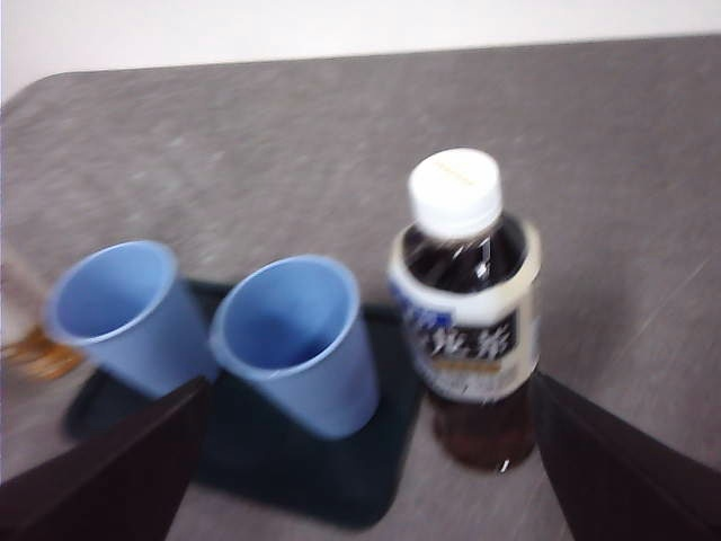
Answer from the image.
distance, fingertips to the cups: 226 millimetres
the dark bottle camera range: 189 millimetres
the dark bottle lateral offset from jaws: right by 35 millimetres
